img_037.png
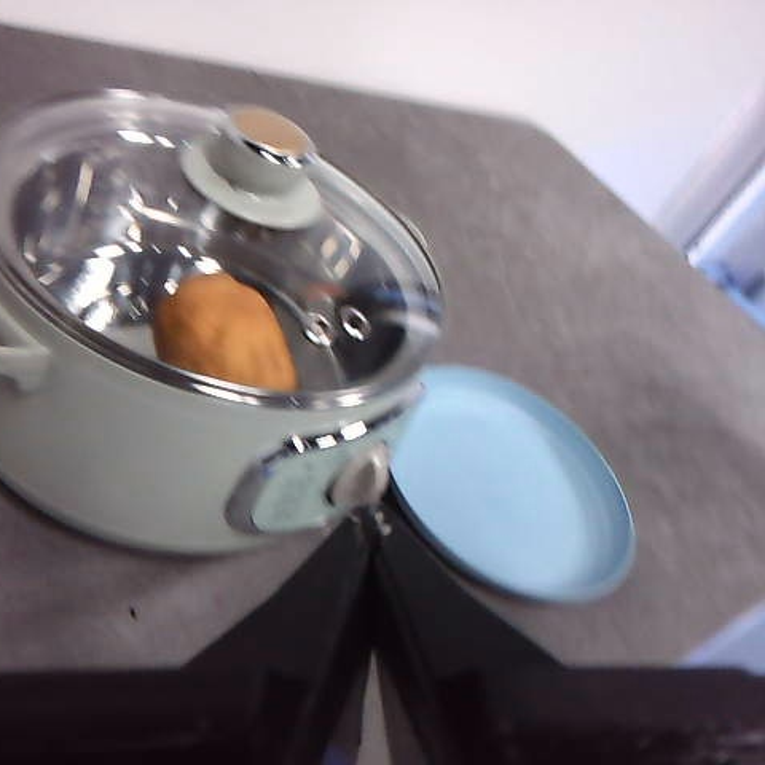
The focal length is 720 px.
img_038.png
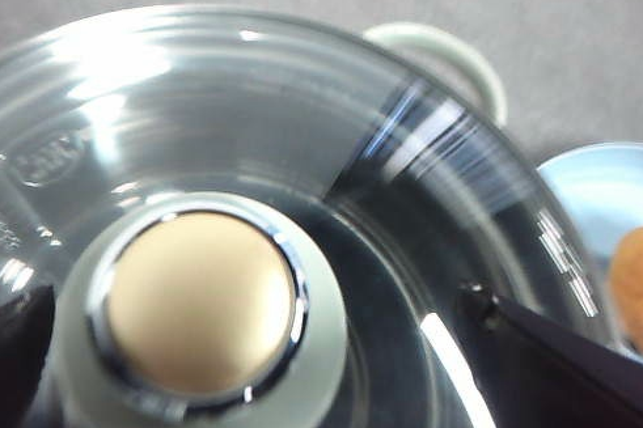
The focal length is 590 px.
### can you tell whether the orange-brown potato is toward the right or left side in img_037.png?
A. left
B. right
A. left

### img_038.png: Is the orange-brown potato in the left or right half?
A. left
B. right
B. right

